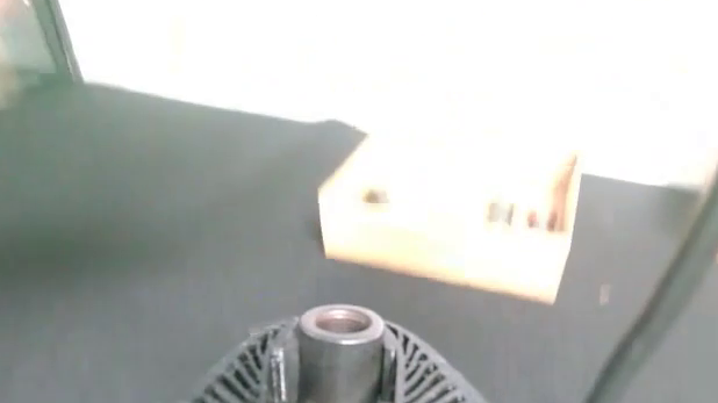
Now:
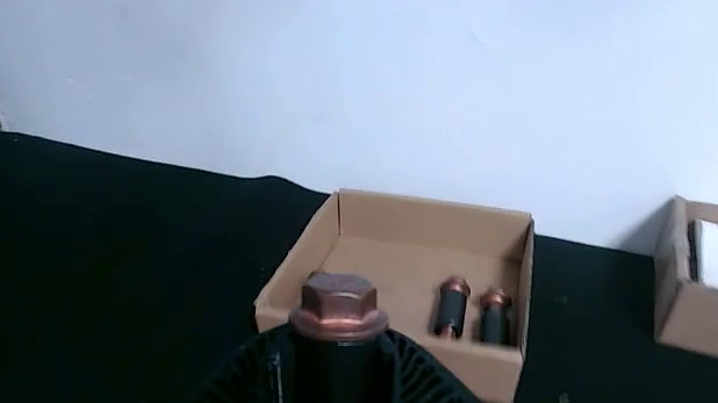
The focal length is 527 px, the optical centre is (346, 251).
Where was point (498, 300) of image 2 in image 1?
[544, 214]
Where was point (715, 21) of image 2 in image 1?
out of view
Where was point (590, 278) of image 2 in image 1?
[636, 207]
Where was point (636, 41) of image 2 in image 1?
out of view
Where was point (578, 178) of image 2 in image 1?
[627, 113]
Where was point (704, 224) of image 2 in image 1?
out of view
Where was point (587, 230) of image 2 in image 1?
[635, 166]
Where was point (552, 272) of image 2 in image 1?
[598, 202]
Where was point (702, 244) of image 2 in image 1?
out of view
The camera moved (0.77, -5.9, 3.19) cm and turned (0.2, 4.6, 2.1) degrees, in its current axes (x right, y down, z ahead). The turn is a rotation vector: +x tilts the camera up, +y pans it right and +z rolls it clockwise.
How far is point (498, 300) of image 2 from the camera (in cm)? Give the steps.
In image 1: (544, 214)
Lens distortion: small
Corrected for the turn = (544, 214) rotated by (-0.2, -4.6, -2.1) degrees = (496, 211)
Shift in y = 211 - 300 = -89 px
Pixels from centre = 211 - 251 = -40 px
Depth = (focal length * move down - pixels from centre * move ahead) / shift = (527 * (-5.9) - (-40) * 3.19) / (-89) = (-3109.3 - (-127.6)) / (-89) = -2981.7 / (-89) = 33.5 cm
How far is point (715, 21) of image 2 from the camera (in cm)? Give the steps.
In image 1: out of view, so can't triangulate
Depth ~ 32.3 cm
